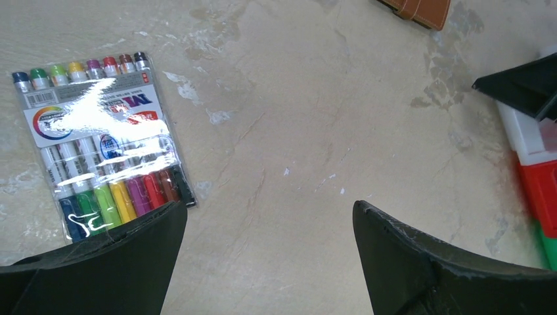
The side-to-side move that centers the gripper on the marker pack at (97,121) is 14.0 centimetres left.
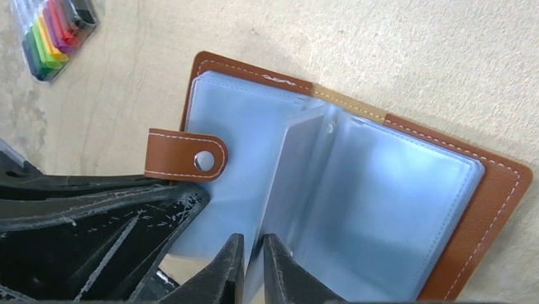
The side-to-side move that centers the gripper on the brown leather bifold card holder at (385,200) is 5.7 centimetres right.
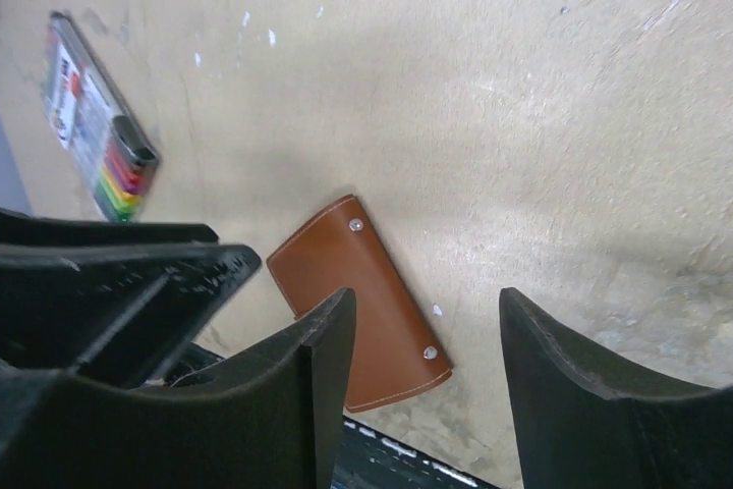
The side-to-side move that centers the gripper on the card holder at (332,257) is 4.9 centimetres left.
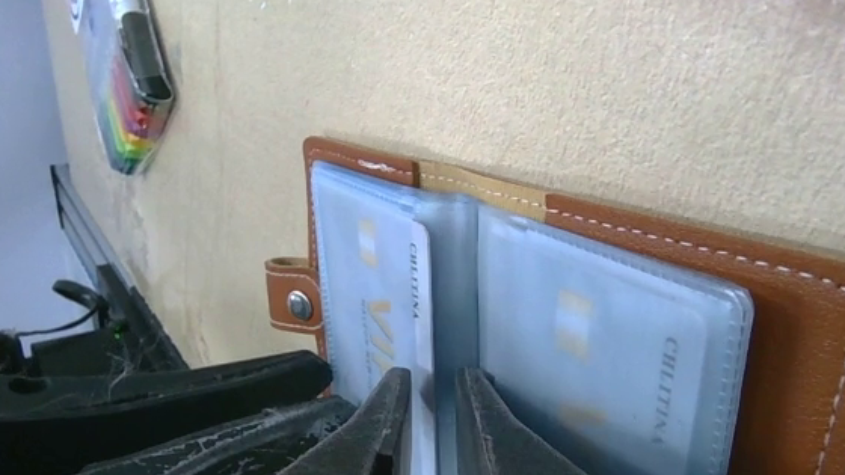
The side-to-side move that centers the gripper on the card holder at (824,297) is 5.2 centimetres right.
